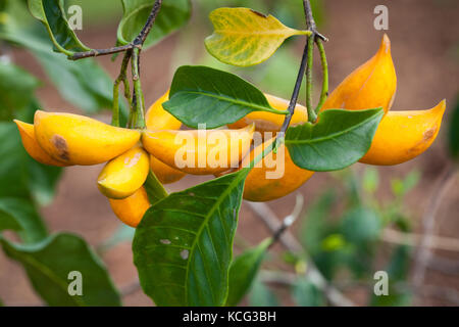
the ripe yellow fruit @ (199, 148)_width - 18 mm
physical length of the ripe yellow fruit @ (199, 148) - 43 mm
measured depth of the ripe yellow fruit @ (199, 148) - 323 mm
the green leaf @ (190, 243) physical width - 44 mm
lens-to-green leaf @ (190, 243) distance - 360 mm
